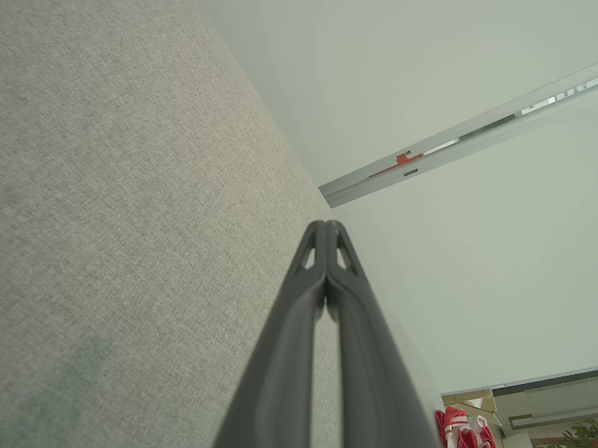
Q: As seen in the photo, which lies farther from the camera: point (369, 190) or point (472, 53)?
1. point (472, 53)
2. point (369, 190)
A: 2
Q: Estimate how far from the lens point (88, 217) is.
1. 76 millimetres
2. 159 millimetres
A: 2
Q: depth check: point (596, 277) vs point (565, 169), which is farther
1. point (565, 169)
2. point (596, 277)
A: 2
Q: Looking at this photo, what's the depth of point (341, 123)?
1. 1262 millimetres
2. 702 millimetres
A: 2
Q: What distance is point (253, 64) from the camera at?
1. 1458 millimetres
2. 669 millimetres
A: 2
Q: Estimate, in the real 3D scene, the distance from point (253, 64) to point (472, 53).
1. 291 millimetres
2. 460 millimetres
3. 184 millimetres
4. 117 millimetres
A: 2
